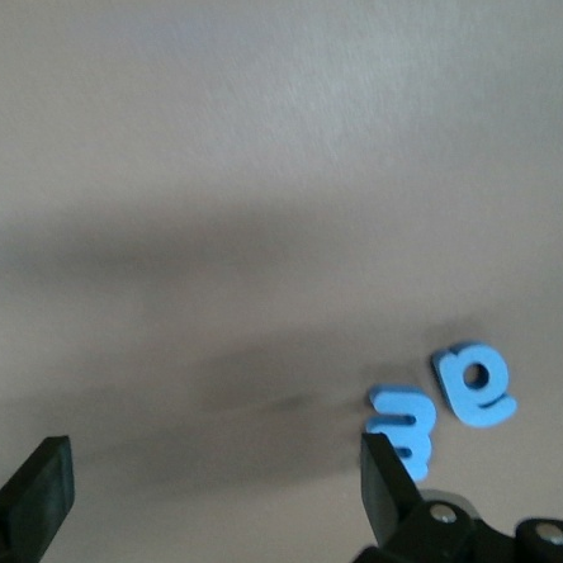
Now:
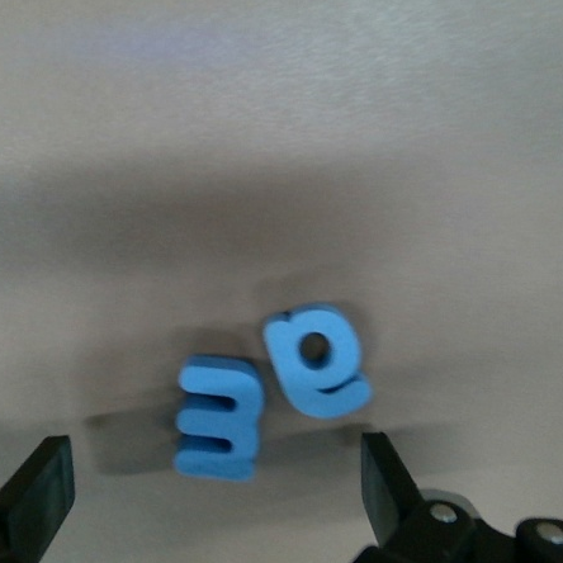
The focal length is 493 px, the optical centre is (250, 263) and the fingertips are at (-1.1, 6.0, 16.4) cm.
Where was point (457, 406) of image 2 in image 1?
out of view
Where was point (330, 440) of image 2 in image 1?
[486, 443]
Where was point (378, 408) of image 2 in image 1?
[521, 418]
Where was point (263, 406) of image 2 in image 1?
[435, 420]
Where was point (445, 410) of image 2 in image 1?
out of view
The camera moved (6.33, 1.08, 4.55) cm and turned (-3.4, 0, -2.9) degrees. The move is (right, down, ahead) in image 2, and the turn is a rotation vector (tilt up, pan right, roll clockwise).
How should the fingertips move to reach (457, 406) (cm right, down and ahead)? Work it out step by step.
Match in image 1: out of view, so can't triangulate
Depth ~ 14.4 cm
Right of the camera = (x - centre x) * depth / focal length = (457 - 250) * 14.4 / 493 = 6.0 cm
Down from the camera = (y - centre y) * depth / focal length = (406 - 263) * 14.4 / 493 = 4.2 cm
Offset = (right, down, depth) - fingertips = (6.0, 4.2, 14.4) - (-1.1, 6.0, 16.4) = (7.1, -1.8, -2.0) cm
Would the fingertips close on that exact spot? no
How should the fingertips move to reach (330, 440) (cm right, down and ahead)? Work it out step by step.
Match in image 1: (486, 443)
Lens distortion: small
With the camera's turn undone = (486, 443) rotated by (3.4, 0, 2.9) degrees = (473, 422)
Disparity in x = 473 - 330 = 143 px
Pixels from centre = 473 - 250 = 223 px
Depth = (focal length * move right - pixels from centre * move ahead) / disparity = (493 * 6.33 - 223 * 4.55) / 143 = (3120.69 - 1014.65) / 143 = 2106.04 / 143 = 14.7 cm
Right of the camera = (x - centre x) * depth / focal length = (330 - 250) * 14.7 / 493 = 2.4 cm
Down from the camera = (y - centre y) * depth / focal length = (440 - 263) * 14.7 / 493 = 5.3 cm
Offset = (right, down, depth) - fingertips = (2.4, 5.3, 14.7) - (-1.1, 6.0, 16.4) = (3.5, -0.7, -1.7) cm
Would the fingertips close on that exact spot? maybe
